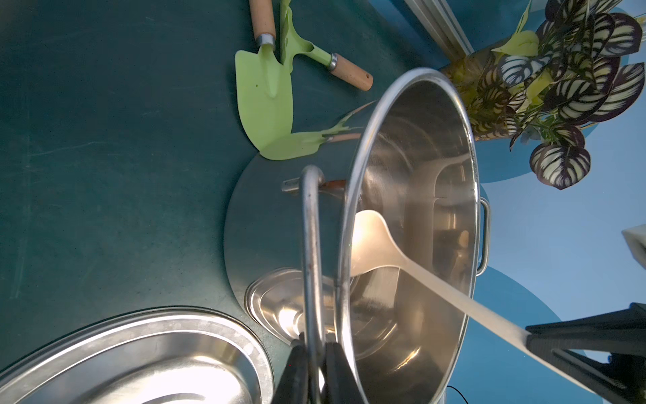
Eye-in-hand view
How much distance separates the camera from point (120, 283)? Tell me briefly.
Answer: Seen from the camera, point (120, 283) lies at a depth of 0.181 m.
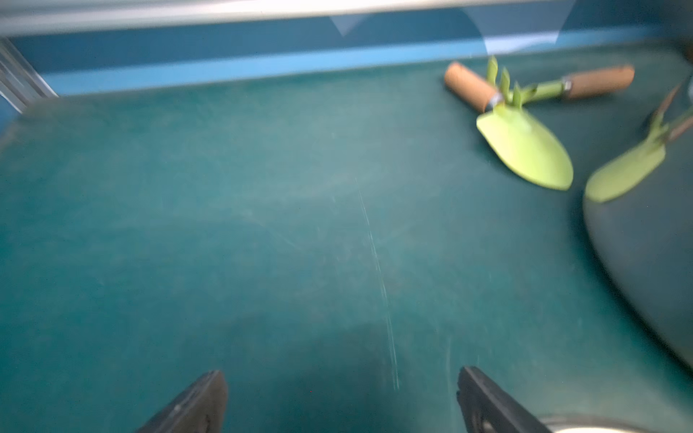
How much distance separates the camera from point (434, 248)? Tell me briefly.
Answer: Seen from the camera, point (434, 248) lies at a depth of 0.177 m.
